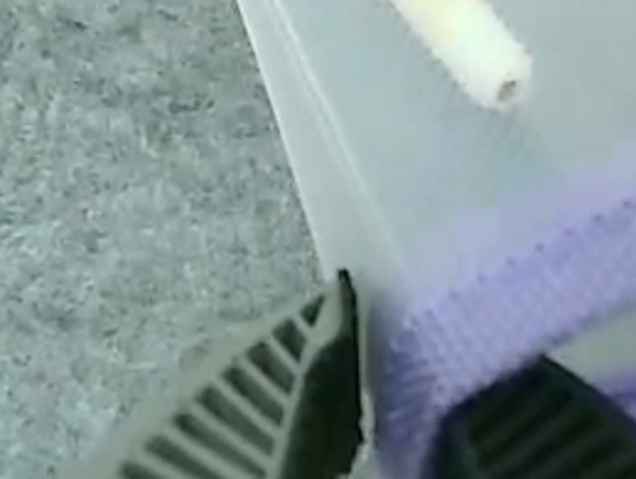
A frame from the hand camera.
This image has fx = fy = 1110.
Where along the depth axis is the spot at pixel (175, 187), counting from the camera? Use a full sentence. From the viewpoint of this photo, the spot at pixel (175, 187) is 0.269 metres away.
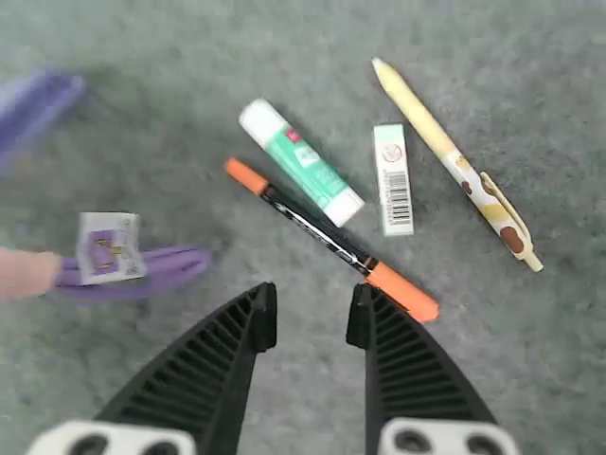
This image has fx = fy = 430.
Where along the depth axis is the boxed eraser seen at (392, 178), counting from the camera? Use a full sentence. From the viewpoint of this photo, the boxed eraser seen at (392, 178) is 0.224 metres away.
